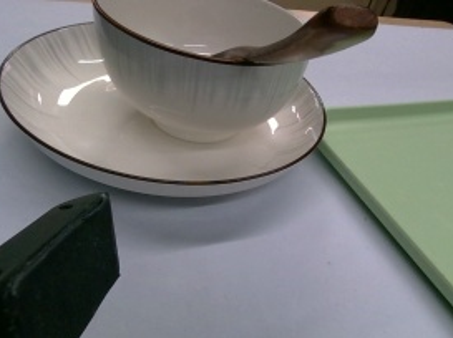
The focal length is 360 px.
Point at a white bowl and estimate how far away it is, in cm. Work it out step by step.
Pixel: (206, 96)
Edges: (108, 71), (304, 71)
Span in pixels = 304 - 108 = 196 px
Real span ≈ 9.7 cm
Depth = focal length * real span / span in pixels = 360 * 9.7 / 196 = 17.8 cm
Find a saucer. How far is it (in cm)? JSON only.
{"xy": [62, 103], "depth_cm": 21.5}
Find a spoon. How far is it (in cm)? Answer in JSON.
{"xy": [340, 27], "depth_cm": 8.6}
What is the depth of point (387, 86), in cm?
36.3
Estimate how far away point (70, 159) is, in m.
0.150
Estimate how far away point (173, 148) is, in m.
0.213
